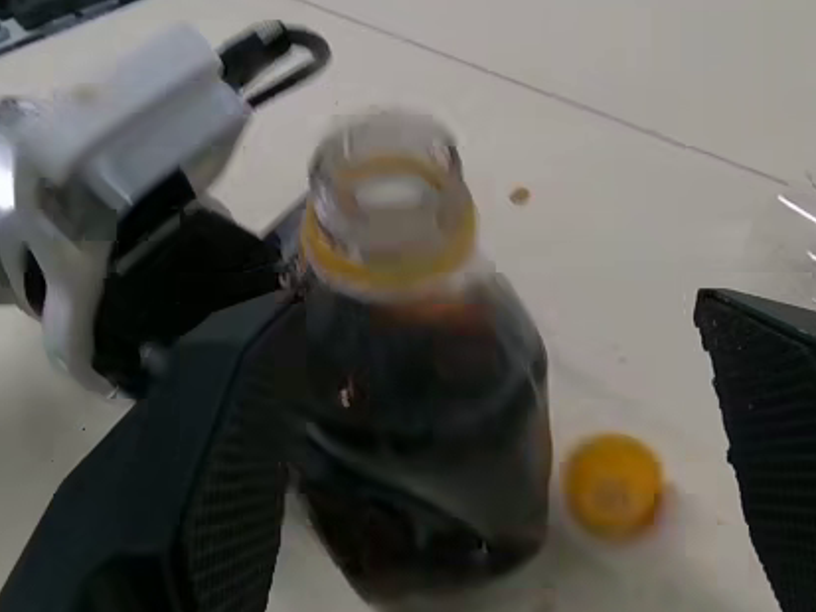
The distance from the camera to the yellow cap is 25.0 centimetres.
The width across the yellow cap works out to 3.2 centimetres.
